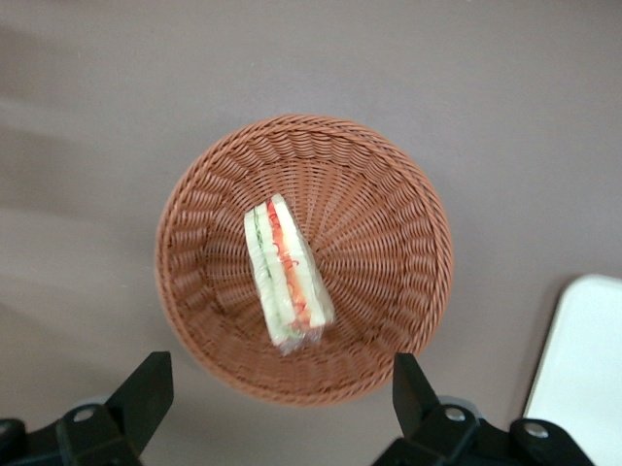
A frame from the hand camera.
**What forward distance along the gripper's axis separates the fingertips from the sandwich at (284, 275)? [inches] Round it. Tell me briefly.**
Roughly 6in.

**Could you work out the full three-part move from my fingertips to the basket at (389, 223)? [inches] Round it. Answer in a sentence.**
The basket at (389, 223) is 4in to the right, 1in up and 10in forward.

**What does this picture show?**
A wrapped sandwich lies in a round brown woven basket on a grey surface, with black gripper fingers at the bottom and part of a white object at the right.

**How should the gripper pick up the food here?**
Gently, by its sides, without squeezing.

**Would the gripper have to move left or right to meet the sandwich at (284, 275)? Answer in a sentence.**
The answer is left.

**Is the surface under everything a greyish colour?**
Yes, the surface is grey.

